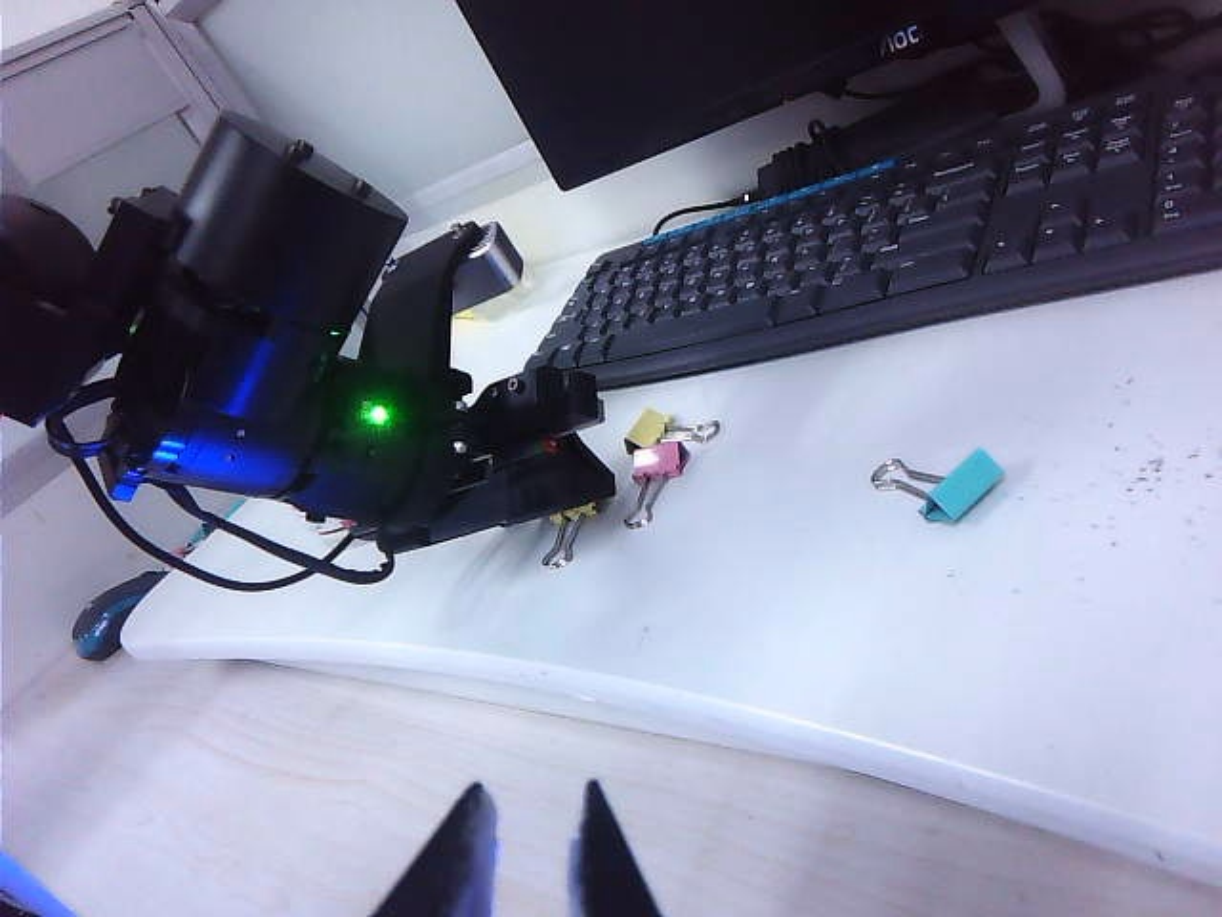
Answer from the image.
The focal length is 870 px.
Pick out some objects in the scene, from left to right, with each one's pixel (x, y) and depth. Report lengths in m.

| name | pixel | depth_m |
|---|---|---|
| black computer monitor | [600, 88] | 0.554 |
| teal binder clip | [957, 491] | 0.283 |
| black keyboard | [1119, 188] | 0.361 |

